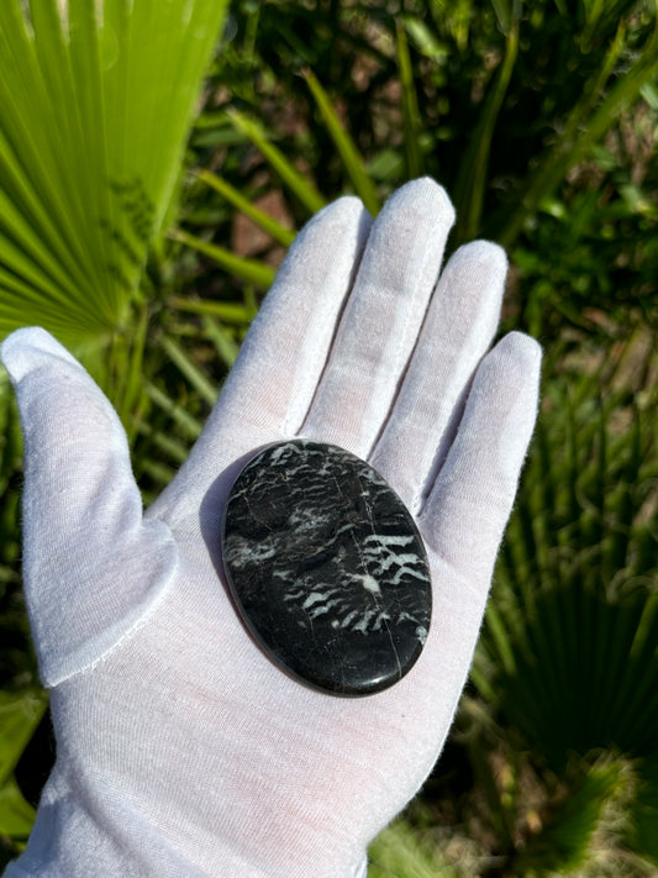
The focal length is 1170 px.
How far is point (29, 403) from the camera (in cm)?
30.8
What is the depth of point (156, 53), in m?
0.34
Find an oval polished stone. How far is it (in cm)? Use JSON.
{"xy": [326, 568], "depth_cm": 30.5}
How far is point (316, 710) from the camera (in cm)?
29.6
